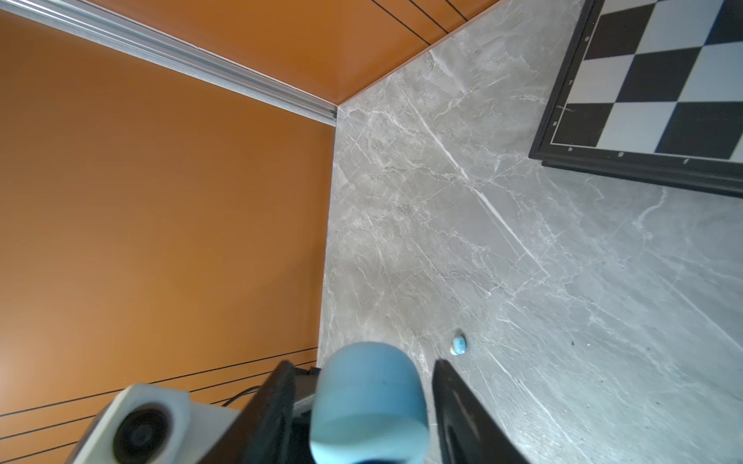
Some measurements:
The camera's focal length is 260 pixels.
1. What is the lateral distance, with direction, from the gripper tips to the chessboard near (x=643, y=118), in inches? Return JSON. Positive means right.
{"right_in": 8.8}
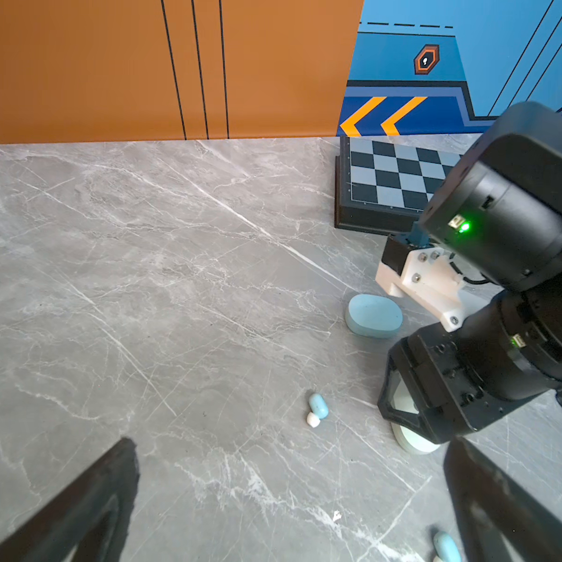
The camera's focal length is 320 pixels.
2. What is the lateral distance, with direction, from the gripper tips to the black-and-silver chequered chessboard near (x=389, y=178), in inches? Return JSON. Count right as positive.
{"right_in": 5.7}
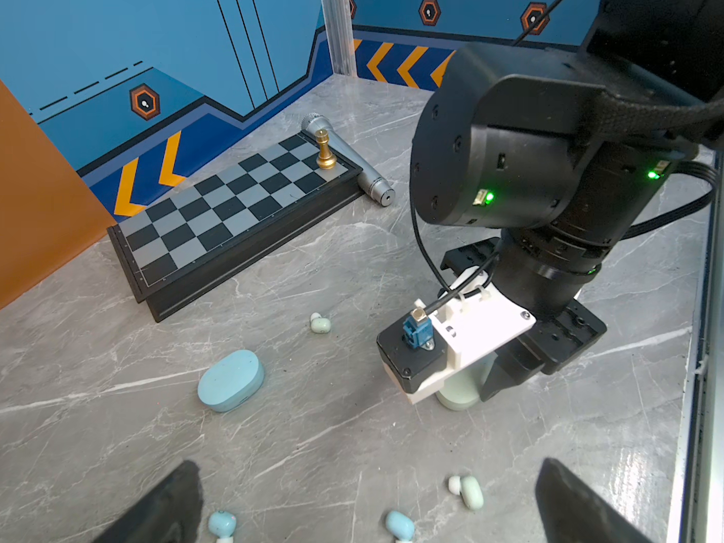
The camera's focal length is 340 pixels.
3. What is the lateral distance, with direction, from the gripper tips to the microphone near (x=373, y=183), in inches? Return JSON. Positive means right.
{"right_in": 0.4}
